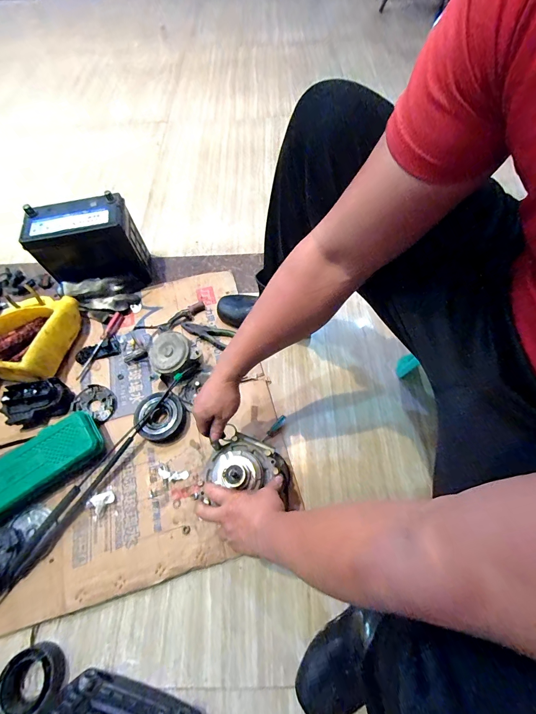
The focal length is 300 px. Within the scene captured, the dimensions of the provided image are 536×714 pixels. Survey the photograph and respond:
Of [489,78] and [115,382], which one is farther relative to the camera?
[115,382]

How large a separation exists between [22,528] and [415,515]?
72.9 centimetres

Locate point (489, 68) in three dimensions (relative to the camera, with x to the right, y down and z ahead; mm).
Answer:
(136, -178, 187)

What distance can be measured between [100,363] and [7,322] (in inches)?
8.95

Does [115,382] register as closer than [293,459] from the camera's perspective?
No

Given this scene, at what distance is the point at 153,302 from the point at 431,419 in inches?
29.64

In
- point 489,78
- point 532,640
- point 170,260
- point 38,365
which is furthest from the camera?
point 170,260

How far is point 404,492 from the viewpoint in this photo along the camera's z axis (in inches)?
24.12

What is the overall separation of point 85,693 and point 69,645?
0.09 meters

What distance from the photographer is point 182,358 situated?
67.1 centimetres

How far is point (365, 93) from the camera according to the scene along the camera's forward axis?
361mm

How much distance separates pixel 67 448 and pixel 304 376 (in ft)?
1.71

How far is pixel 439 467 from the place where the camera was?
1.014ft

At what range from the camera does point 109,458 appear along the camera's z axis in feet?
2.03

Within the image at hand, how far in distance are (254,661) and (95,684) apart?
24.9 cm

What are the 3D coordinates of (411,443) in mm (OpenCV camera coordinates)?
(307, 186, 651)

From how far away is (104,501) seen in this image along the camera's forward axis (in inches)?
23.58

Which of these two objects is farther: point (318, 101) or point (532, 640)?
point (318, 101)

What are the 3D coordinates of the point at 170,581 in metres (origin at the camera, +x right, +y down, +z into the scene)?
(-0.179, 0.414, 0.558)

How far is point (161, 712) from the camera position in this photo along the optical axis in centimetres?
44.6

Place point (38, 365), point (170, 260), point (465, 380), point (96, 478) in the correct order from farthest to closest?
point (170, 260) > point (38, 365) > point (96, 478) > point (465, 380)

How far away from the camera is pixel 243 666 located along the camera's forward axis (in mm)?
507

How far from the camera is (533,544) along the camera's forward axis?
0.15m
